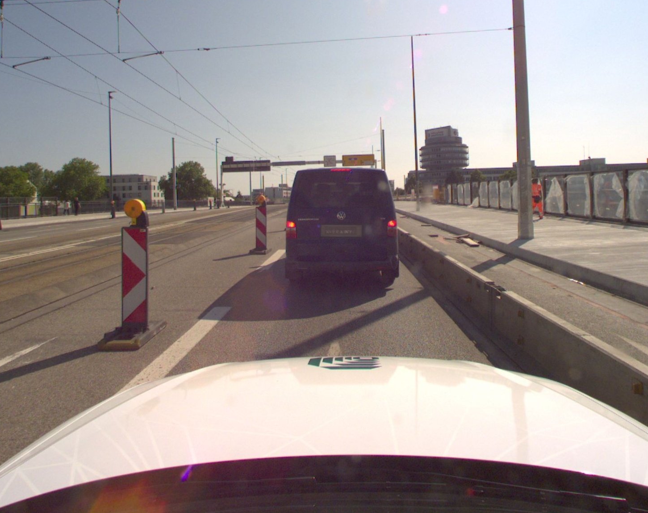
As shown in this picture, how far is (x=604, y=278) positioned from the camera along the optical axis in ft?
23.5

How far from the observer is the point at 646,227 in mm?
12664

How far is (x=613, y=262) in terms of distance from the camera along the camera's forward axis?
786 cm

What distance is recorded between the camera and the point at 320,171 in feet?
22.5

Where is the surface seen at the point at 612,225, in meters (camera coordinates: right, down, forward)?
(9.41, -1.01, 13.75)

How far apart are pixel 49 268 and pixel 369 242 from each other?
249 inches

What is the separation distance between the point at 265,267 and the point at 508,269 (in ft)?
16.1

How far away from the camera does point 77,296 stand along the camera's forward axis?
22.3 feet

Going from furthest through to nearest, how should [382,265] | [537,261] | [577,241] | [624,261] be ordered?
[577,241] → [537,261] → [624,261] → [382,265]

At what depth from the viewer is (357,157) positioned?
7680 centimetres

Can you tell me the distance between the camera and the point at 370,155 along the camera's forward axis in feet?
251

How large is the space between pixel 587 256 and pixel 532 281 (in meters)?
2.14

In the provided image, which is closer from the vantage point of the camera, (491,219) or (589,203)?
(589,203)

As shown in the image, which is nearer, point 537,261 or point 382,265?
point 382,265

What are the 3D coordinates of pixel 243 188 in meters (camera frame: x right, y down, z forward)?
(-2.08, -1.76, 11.20)

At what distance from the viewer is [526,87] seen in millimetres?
11391

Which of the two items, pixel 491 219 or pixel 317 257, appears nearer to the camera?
pixel 317 257

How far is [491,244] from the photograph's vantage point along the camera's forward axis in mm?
12391

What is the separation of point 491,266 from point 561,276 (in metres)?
1.29

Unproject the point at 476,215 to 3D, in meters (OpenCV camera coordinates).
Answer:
(7.74, -2.06, 21.56)

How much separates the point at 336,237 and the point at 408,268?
2.64 meters

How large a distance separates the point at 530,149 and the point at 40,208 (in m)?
42.4

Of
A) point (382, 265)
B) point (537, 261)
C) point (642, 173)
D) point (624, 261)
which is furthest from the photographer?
point (642, 173)
